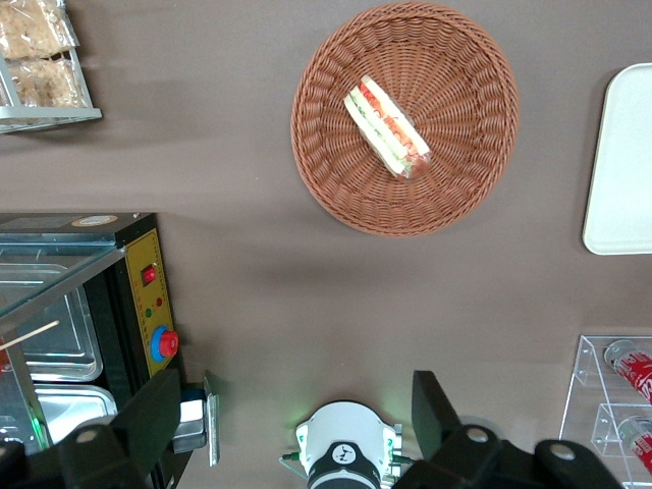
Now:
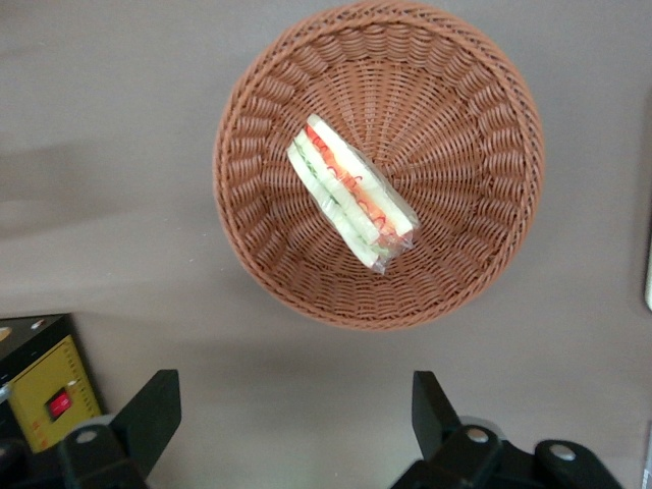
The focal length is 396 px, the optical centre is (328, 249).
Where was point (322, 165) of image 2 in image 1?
[370, 109]
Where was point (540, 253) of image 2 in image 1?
[512, 196]
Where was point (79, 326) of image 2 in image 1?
[162, 224]
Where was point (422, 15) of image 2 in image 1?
[448, 15]
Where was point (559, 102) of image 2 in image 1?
[534, 87]
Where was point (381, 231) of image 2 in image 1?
[408, 151]
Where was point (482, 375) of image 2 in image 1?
[461, 289]
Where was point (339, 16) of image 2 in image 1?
[394, 10]
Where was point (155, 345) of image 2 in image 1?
[217, 244]
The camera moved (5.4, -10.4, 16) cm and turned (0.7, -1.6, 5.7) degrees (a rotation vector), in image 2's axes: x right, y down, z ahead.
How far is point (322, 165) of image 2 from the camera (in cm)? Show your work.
In image 1: (370, 109)
Lens distortion: small
With the camera's turn undone = (370, 109) rotated by (-0.7, 1.6, -5.7) degrees = (367, 110)
Shift in y = 110 - 165 = -55 px
Pixels from centre = 110 - 249 = -139 px
Depth = (focal length * move down - pixels from centre * move ahead) / shift = (396 * (-10.4) - (-139) * 16) / (-55) = (-4118.4 - (-2224)) / (-55) = -1894.4 / (-55) = 34.4 cm
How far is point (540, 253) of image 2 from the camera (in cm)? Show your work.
In image 1: (512, 196)
Lens distortion: small
With the camera's turn undone = (512, 196) rotated by (-0.7, 1.6, -5.7) degrees = (519, 181)
Shift in y = 181 - 253 = -72 px
Pixels from centre = 181 - 249 = -68 px
Depth = (focal length * move down - pixels from centre * move ahead) / shift = (396 * (-10.4) - (-68) * 16) / (-72) = (-4118.4 - (-1088)) / (-72) = -3030.4 / (-72) = 42.1 cm
